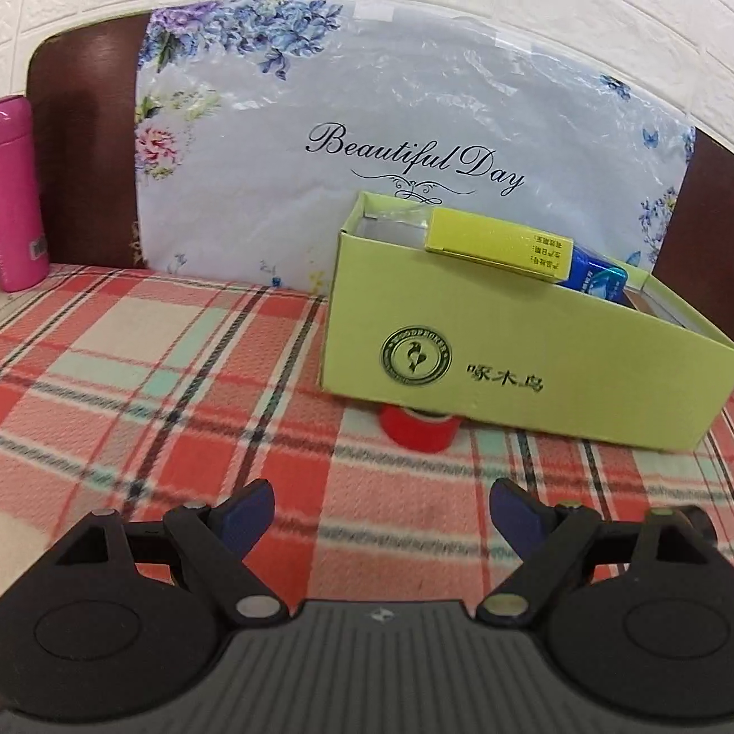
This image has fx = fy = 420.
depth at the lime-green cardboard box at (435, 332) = 20 cm
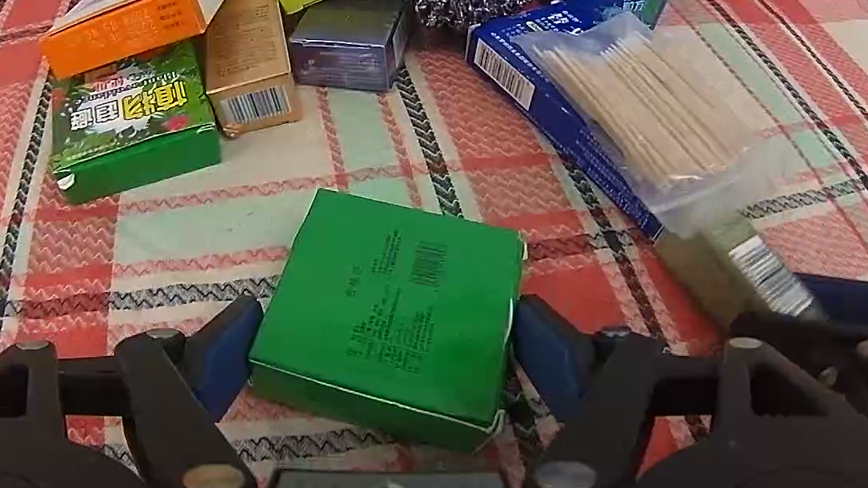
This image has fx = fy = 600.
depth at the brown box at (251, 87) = 20 cm
